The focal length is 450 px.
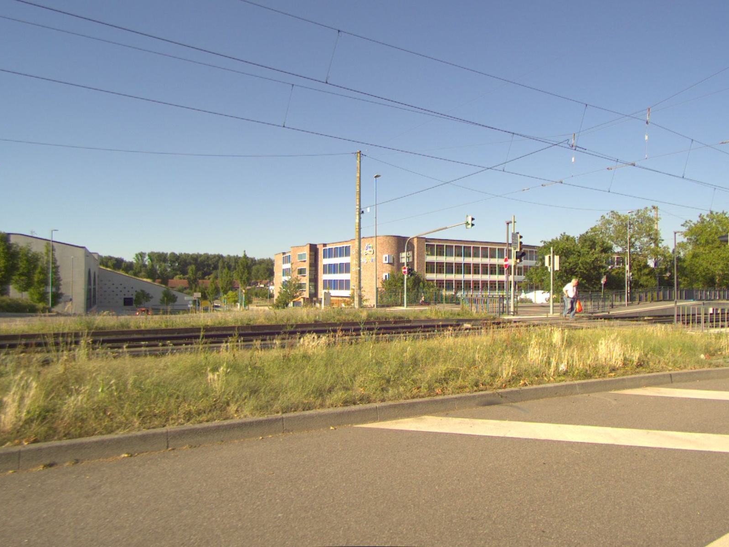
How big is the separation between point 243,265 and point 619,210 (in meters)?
45.7

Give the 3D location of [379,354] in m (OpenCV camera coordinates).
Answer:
(0.21, 1.10, 6.36)

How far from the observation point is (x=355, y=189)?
117 ft

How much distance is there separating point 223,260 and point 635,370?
155 feet

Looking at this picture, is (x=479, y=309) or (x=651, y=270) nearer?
(x=479, y=309)

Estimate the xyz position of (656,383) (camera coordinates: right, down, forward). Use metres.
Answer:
(4.22, 1.53, 6.41)

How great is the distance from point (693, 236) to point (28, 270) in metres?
83.0

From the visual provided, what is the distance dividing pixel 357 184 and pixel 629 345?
29366 millimetres

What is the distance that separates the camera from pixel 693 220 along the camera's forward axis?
65.0 m

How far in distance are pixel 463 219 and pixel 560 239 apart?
24.3 metres

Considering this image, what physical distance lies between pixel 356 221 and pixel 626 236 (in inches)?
1449

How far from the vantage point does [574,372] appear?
632cm

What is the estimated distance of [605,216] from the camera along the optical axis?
55362mm

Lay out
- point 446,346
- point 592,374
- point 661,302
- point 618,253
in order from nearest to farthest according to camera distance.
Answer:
point 592,374
point 446,346
point 661,302
point 618,253

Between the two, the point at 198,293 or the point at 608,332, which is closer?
the point at 608,332

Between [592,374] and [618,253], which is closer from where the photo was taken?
[592,374]

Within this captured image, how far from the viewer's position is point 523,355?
22.8 feet

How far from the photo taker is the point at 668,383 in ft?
21.3

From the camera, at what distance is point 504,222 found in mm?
22396

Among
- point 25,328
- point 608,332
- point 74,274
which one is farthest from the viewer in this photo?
point 74,274

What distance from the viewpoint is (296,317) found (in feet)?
47.1

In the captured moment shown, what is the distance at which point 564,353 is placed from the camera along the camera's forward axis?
687 cm

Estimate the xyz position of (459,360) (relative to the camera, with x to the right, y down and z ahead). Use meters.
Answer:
(1.34, 1.19, 6.30)
